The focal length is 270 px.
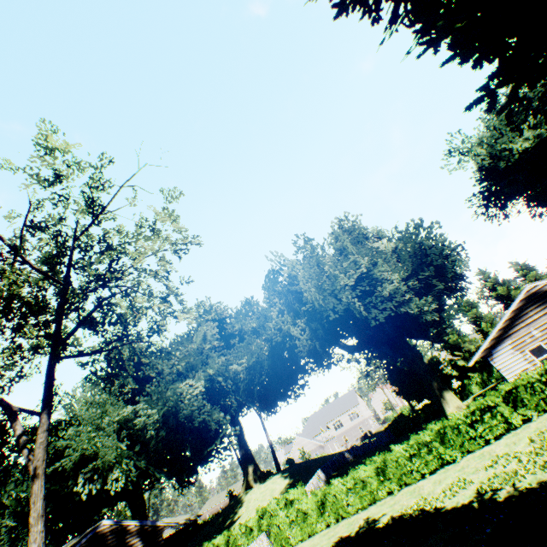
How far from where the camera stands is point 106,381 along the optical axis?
39.0m

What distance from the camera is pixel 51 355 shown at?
1362cm

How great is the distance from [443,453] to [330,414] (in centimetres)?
6692

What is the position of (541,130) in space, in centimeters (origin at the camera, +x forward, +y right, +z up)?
(2094, 2051, 1096)

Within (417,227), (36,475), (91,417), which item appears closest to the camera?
(36,475)

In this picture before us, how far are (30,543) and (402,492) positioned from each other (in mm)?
17545

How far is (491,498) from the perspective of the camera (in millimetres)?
9461

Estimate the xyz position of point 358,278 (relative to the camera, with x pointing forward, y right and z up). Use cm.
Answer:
(2566, 798, -44)

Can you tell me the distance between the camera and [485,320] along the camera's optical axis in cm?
4112

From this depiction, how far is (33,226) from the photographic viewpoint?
1228cm

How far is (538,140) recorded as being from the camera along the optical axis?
21.7 meters

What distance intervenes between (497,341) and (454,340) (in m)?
25.8

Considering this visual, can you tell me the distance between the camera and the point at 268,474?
1721 inches

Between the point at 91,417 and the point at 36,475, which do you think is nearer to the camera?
the point at 36,475

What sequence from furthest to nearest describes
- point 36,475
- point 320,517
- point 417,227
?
1. point 417,227
2. point 320,517
3. point 36,475

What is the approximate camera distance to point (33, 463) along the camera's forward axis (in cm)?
1205

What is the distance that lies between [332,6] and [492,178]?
84.2 ft

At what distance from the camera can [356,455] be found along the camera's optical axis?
116 feet

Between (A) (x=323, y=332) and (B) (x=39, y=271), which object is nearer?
(B) (x=39, y=271)

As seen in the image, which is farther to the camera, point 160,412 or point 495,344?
point 160,412

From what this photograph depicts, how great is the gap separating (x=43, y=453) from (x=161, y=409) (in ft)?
53.4

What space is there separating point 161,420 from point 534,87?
35.2m

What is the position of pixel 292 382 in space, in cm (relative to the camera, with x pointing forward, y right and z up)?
(4481, 315, -1785)
